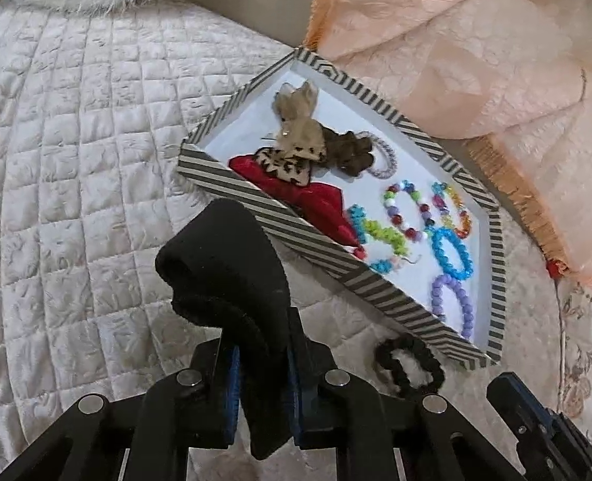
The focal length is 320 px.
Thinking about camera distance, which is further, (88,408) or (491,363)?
(491,363)

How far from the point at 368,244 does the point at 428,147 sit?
180 millimetres

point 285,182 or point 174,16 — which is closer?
point 285,182

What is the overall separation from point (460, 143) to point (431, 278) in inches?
10.03

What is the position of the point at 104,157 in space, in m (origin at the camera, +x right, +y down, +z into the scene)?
(-0.140, -0.062, 0.201)

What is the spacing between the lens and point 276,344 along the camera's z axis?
9.3 centimetres

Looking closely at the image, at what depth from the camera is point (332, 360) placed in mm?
88

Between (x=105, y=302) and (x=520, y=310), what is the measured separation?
484mm

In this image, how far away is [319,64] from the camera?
33.4 cm

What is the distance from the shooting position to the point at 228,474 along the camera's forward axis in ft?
0.473

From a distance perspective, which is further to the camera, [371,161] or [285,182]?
[371,161]

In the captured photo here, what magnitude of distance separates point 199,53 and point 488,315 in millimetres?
426

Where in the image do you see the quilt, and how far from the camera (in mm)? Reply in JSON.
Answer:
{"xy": [4, 172], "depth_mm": 155}

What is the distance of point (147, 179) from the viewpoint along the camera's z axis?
210 mm

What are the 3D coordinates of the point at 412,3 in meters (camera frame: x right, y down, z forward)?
(0.154, -0.290, 0.299)

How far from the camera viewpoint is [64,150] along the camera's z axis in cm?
18.7

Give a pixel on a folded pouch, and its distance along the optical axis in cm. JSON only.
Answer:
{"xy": [230, 261], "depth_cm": 8.8}

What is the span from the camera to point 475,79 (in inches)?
13.68

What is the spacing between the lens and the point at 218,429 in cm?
6.2
